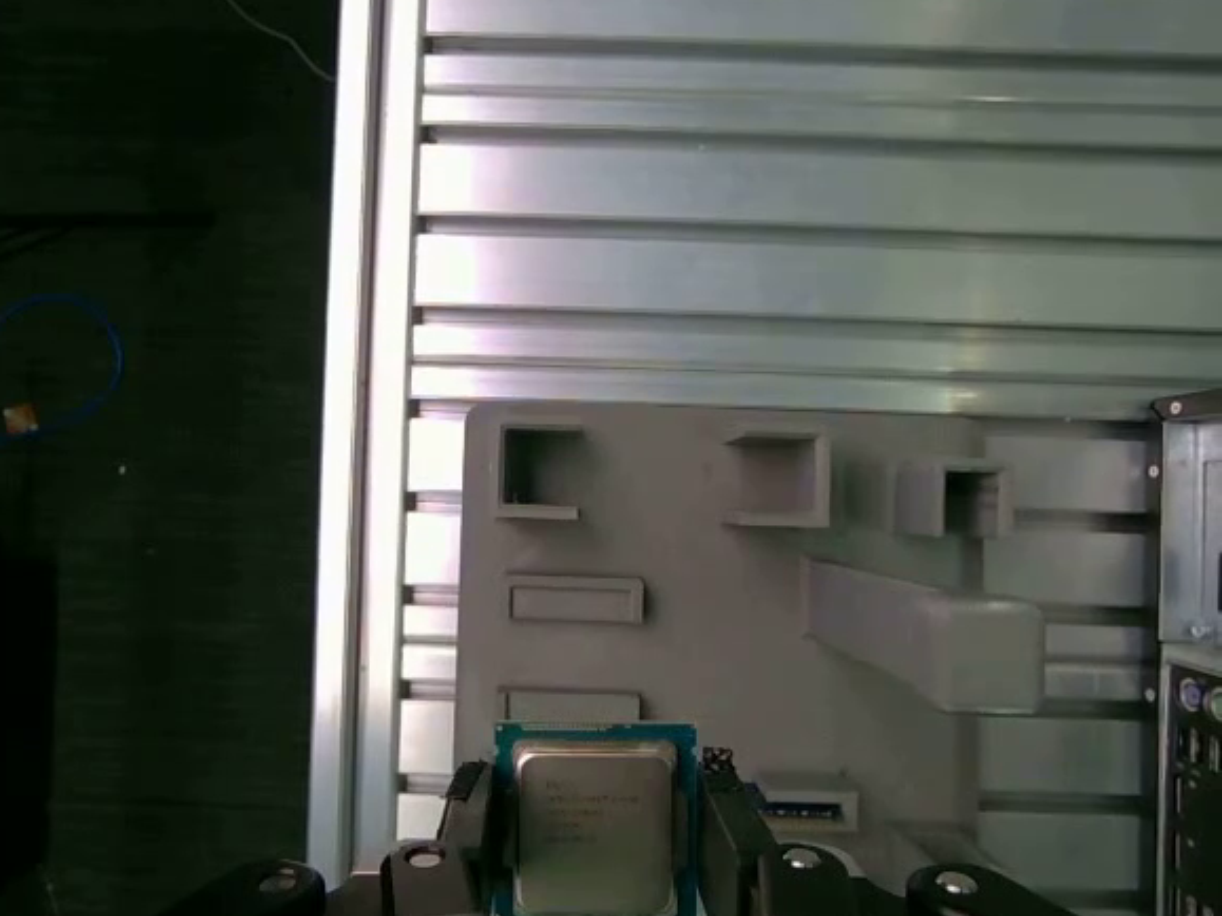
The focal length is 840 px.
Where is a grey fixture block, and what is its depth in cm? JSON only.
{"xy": [965, 649], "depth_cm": 20.8}
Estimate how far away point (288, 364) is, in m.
1.207
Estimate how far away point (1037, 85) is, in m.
0.359
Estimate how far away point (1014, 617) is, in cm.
20.8
